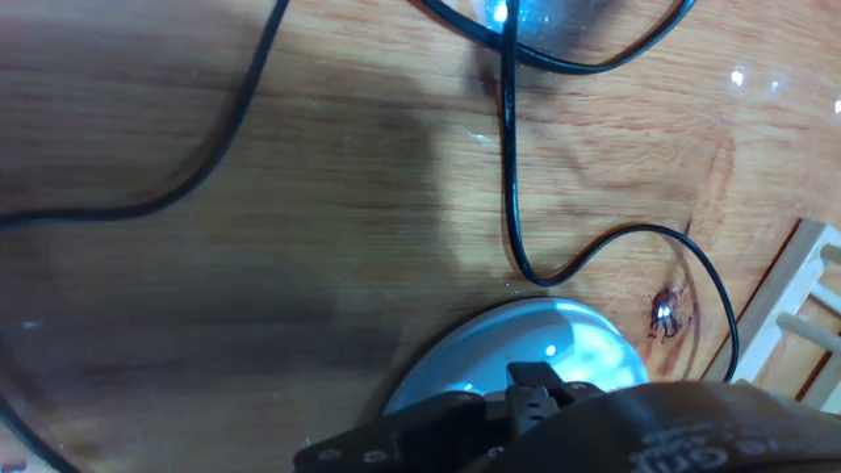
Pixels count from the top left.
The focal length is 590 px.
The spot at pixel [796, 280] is 0.017 meters above the table.
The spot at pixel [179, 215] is 0.000 meters above the table.
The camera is 0.190 meters above the table.
